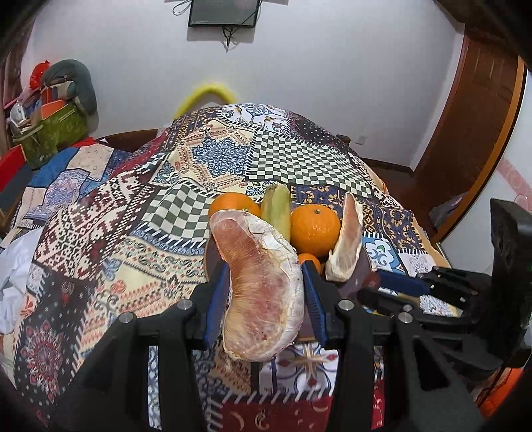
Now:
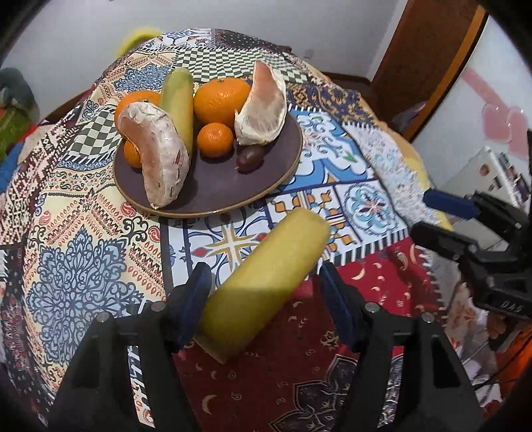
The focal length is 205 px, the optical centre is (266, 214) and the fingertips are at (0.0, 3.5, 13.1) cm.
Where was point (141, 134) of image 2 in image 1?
[259, 262]
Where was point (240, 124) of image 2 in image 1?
[332, 264]
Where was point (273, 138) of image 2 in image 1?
[350, 275]
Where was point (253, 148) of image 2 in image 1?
[335, 283]
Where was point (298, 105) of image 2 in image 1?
[366, 231]
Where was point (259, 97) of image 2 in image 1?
[347, 235]
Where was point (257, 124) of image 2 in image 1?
[343, 263]
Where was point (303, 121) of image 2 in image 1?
[370, 251]
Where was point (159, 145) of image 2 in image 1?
[291, 294]
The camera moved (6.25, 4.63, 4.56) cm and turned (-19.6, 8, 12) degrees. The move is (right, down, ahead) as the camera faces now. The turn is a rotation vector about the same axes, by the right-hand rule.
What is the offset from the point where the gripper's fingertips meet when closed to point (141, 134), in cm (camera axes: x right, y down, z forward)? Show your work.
Match in image 1: (259, 262)
Lens distortion: too large to triangulate
Depth by eye ≈ 12.1 cm
Right of the camera ≈ -9.2 cm
Down from the camera ≈ -5.9 cm
From the fingertips = (right, down, depth) - fingertips = (-9.2, -5.9, 12.1) - (0.0, 3.5, 13.1) = (-9.2, -9.4, -1.0) cm
Would the fingertips close on that exact spot? no
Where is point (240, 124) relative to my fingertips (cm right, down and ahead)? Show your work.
Match in image 1: (332, 264)
Lens distortion: too large to triangulate
Depth by eye ≈ 15.9 cm
Right of the camera ≈ -2.2 cm
Down from the camera ≈ -7.6 cm
From the fingertips = (right, down, depth) - fingertips = (-2.2, -7.6, 15.9) - (0.0, 3.5, 13.1) = (-2.2, -11.1, 2.8) cm
Would the fingertips close on that exact spot? no
